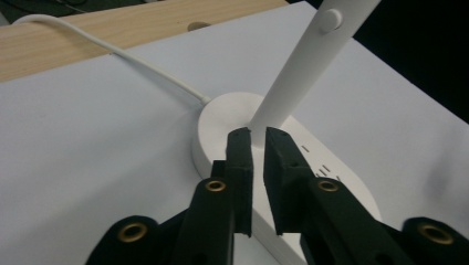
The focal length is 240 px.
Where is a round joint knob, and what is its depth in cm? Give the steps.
Location: (330, 19)
Edge pixels: (319, 25), (340, 15)
Size in pixels = sqrt((340 - 319)**2 + (25 - 15)**2) = 23 px
True size ~ 1.0 cm
Depth = focal length * true size / size in pixels = 240 * 1.0 / 23 = 10.4 cm
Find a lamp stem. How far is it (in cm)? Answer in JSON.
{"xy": [301, 66], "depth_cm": 13.6}
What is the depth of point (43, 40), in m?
0.25
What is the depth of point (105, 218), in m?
0.16
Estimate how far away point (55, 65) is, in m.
0.24
